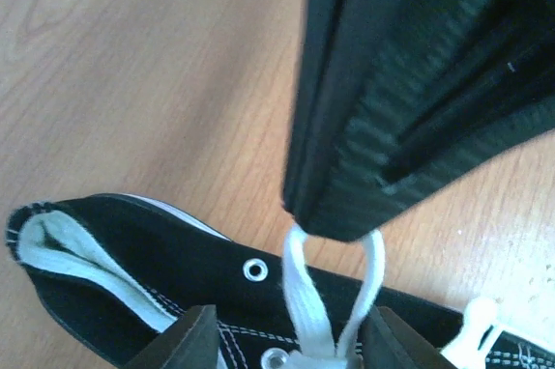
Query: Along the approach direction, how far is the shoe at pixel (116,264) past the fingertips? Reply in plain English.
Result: 3.4 cm or so.
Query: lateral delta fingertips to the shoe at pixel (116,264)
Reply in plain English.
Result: Should be 6.0 cm to the left.
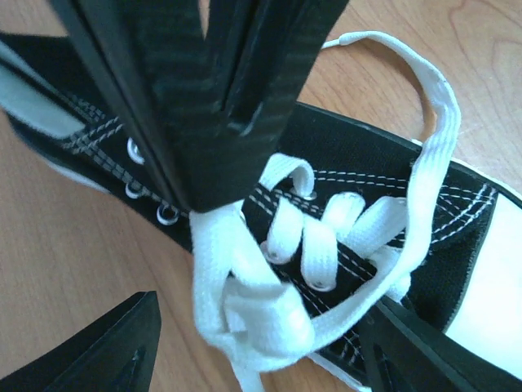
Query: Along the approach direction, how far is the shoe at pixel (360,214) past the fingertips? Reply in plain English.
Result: 2.0 cm or so.
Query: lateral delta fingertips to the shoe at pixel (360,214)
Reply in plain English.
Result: Should be 3.2 cm to the right.
